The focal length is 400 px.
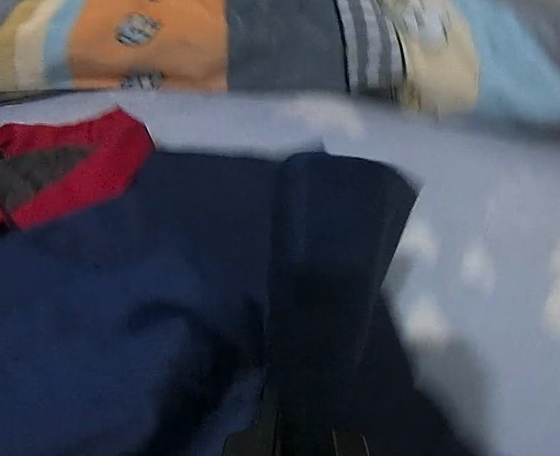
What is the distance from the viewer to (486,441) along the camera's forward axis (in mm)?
160

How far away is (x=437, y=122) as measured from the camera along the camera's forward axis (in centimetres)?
41.7

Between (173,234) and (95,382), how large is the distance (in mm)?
101

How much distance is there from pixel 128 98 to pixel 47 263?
25.7 centimetres

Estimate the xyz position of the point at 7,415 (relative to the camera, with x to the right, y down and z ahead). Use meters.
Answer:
(-0.121, 0.075, 0.131)

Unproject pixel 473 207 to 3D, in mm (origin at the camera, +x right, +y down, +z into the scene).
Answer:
(157, -21, 302)

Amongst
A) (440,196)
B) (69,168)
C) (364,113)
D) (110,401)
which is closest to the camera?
(110,401)

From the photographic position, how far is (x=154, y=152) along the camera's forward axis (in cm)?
29.1

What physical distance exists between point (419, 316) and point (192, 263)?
0.129 meters

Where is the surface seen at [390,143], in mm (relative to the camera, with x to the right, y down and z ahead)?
(103, -82, 366)

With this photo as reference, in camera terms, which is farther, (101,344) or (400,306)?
(400,306)

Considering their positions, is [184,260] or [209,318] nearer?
[209,318]

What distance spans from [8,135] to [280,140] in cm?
25.4

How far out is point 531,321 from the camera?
218mm

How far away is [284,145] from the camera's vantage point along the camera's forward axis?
346 millimetres

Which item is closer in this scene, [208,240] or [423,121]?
[208,240]

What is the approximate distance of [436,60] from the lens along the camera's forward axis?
39.2 cm

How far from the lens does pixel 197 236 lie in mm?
224

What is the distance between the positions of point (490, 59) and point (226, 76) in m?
0.300

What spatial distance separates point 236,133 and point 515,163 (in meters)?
0.288

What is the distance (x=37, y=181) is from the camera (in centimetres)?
26.2

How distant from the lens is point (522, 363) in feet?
0.639

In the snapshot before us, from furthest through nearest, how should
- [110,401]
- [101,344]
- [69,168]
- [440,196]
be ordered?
[440,196], [69,168], [101,344], [110,401]
